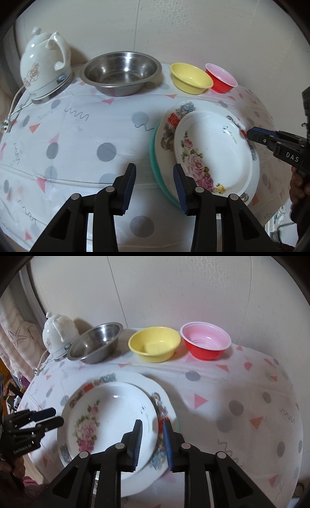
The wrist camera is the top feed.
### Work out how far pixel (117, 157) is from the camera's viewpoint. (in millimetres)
~162 mm

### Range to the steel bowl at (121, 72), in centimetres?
~26.5 cm

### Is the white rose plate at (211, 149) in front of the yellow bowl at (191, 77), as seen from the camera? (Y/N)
Y

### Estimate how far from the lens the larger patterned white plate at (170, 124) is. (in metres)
~0.166 m

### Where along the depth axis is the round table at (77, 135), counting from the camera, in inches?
~6.5 in

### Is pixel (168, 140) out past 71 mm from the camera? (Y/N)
Y

